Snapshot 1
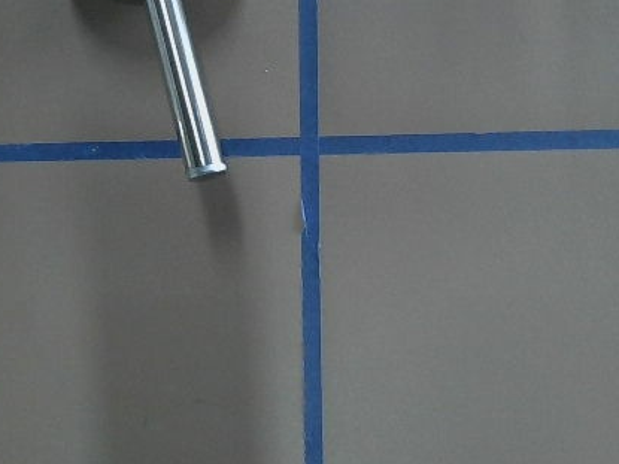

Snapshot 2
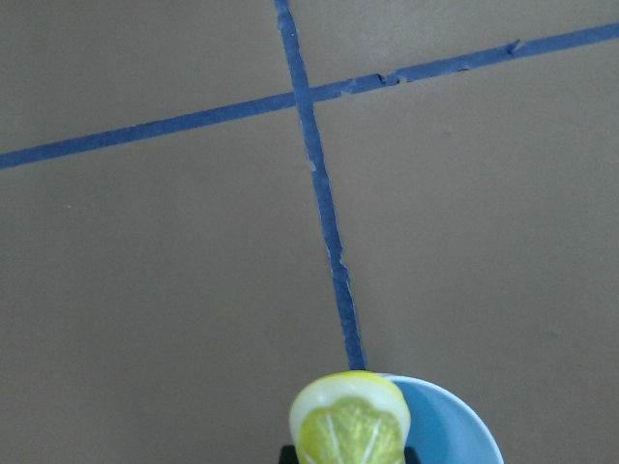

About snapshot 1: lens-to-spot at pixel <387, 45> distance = 0.363 m
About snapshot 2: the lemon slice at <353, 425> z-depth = 0.127 m
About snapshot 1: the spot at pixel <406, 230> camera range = 0.370 m
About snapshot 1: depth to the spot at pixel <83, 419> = 0.386 m
